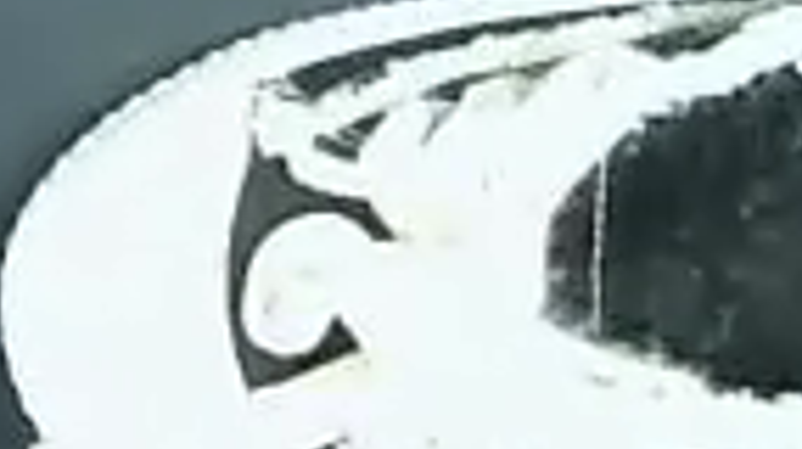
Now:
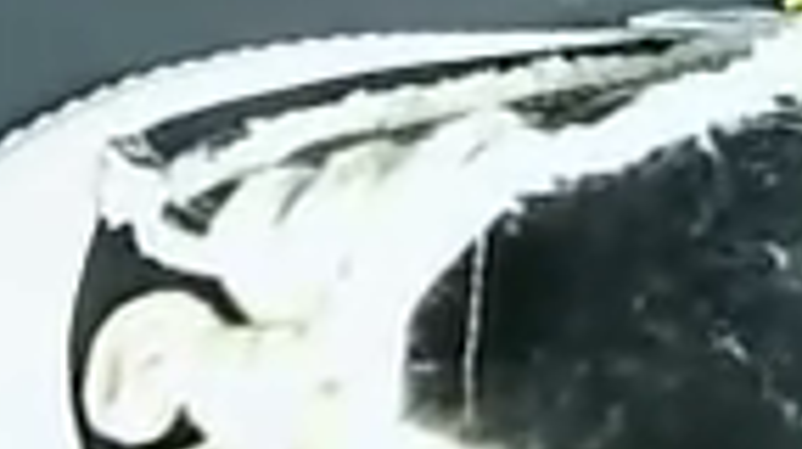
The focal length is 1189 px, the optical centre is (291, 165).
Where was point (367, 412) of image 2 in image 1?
[510, 313]
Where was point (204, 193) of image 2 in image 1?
[352, 124]
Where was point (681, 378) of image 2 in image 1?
[785, 280]
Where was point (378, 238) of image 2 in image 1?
[517, 156]
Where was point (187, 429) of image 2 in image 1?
[340, 339]
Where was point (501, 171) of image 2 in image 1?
[625, 95]
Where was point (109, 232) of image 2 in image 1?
[263, 163]
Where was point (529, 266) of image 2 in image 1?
[648, 182]
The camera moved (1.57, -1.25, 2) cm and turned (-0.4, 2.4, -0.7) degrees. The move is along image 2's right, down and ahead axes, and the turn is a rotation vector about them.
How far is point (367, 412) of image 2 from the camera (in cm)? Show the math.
Match in image 1: (510, 313)
Lens distortion: small
Without the rotation = (510, 313) rotated by (0.4, -2.4, 0.7) degrees = (457, 306)
Disparity in y = 306 - 412 = -106 px
Pixels from centre = 306 - 165 = 141 px
Depth = (focal length * move down - pixels from centre * move ahead) / disparity = (1189 * (-1.25) - 141 * 2) / (-106) = (-1486.25 - 282) / (-106) = -1768.25 / (-106) = 16.7 cm
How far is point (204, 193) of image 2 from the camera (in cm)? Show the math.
Match in image 1: (352, 124)
Lens distortion: small
Without the rotation = (352, 124) rotated by (0.4, -2.4, 0.7) degrees = (303, 116)
Disparity in x = 303 - 204 = 99 px
Pixels from centre = 303 - 291 = 12 px
Depth = (focal length * move right - pixels from centre * move ahead) / disparity = (1189 * 1.57 - 12 * 2) / 99 = (1866.73 - 24) / 99 = 1842.73 / 99 = 18.6 cm
